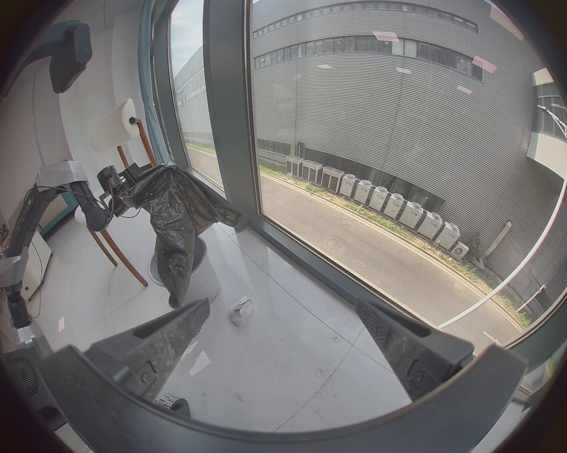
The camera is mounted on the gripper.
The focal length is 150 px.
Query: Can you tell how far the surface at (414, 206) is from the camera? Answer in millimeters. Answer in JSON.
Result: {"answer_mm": 361}
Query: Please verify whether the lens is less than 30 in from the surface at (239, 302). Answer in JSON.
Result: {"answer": true}
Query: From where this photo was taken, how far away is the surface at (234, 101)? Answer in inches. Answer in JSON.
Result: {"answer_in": 19.3}
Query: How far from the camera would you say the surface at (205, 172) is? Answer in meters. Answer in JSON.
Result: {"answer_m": 1.350}
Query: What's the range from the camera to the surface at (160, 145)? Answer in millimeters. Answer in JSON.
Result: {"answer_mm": 1758}
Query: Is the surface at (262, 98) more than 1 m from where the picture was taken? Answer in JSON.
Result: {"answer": false}
